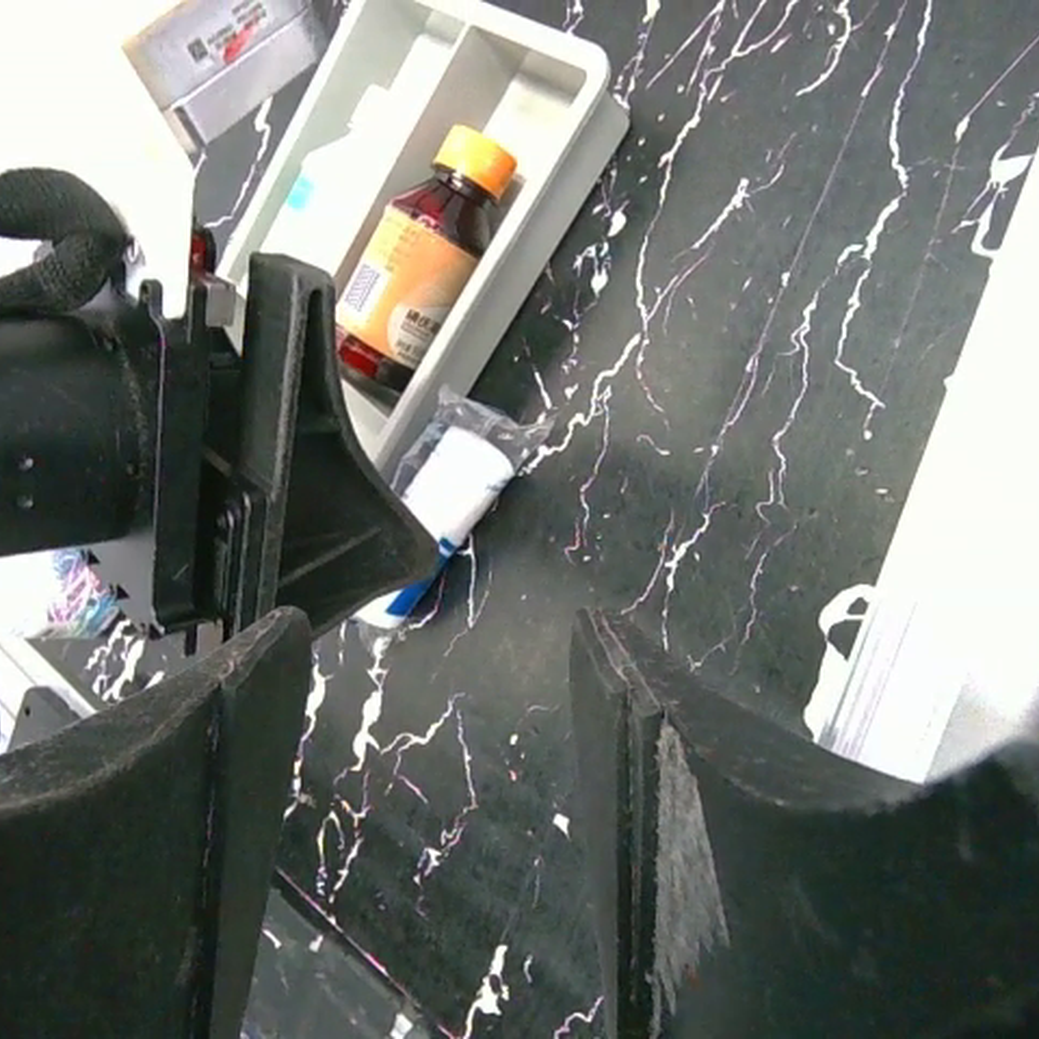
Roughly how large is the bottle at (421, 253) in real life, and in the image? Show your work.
Physical size ≈ 10.1 cm
Endpoints: (353, 377), (486, 136)
Apparent size = √((486 − 353)² + (377 − 136)²) = 275 px
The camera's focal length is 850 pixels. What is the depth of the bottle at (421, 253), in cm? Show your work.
Depth = focal length × physical size / apparent size = 850 × 10.1 / 275 = 31.2 cm
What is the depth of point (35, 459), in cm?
17.3
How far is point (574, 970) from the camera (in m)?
0.291
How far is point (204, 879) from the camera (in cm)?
8.7
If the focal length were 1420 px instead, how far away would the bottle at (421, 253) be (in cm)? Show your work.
Depth = focal length × physical size / apparent size = 1420 × 10.1 / 275 = 52.2 cm
